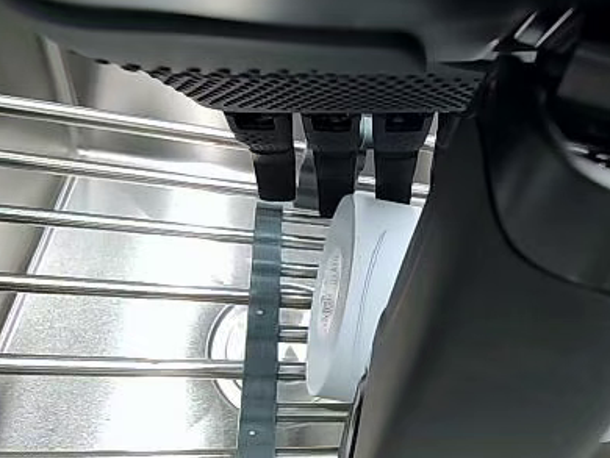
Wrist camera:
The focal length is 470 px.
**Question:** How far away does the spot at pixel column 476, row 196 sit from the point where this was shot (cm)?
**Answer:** approximately 5.9 cm

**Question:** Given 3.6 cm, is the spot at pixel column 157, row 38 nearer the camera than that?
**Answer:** no

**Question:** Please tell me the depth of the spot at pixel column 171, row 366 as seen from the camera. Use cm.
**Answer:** approximately 19.6 cm

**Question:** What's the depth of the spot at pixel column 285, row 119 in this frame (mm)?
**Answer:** approximately 129 mm

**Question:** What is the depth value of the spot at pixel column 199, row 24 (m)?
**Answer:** approximately 0.061 m

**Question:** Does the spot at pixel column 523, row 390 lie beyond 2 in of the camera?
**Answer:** yes

